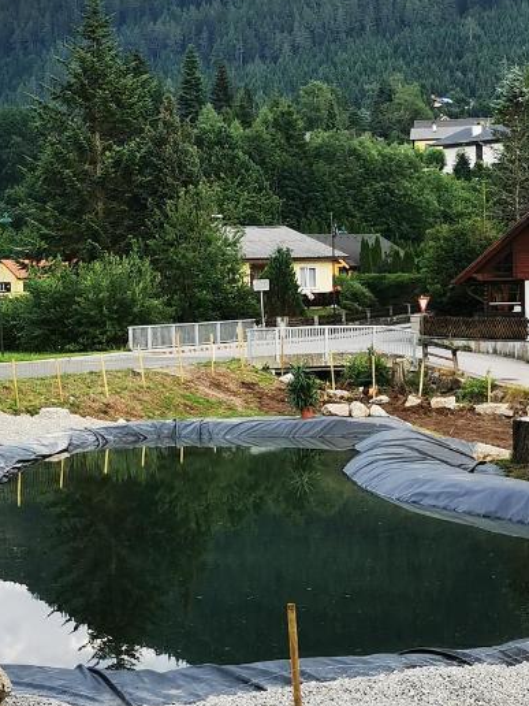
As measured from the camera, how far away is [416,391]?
3763 cm

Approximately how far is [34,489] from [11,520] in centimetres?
343

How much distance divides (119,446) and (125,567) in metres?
13.4

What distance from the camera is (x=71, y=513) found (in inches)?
914

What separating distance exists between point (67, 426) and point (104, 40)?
3599cm

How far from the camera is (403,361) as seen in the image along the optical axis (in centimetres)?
3916

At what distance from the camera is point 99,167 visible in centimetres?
5855

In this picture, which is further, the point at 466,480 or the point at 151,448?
the point at 151,448

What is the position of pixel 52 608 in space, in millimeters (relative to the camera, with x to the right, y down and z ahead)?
(-3209, 3861, 16626)

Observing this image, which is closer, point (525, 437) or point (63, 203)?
point (525, 437)

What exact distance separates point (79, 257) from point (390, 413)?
2664cm

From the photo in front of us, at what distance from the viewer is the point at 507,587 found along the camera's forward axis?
17383 mm

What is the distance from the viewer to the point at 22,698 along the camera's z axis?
10.9 m

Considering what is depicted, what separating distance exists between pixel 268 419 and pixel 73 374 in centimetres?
726

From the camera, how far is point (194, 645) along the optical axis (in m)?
14.5

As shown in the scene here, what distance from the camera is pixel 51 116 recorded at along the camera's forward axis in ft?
200

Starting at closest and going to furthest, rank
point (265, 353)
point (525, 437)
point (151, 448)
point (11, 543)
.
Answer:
point (11, 543)
point (525, 437)
point (151, 448)
point (265, 353)

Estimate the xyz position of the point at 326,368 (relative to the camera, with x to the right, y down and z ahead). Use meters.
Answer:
(2.38, 0.61, 43.08)

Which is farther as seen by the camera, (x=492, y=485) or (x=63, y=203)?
(x=63, y=203)

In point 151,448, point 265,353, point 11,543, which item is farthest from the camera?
point 265,353

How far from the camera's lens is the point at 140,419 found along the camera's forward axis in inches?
1395

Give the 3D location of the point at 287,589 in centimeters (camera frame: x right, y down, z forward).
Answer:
(36, 369, 1736)

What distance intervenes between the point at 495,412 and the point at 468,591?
1653cm
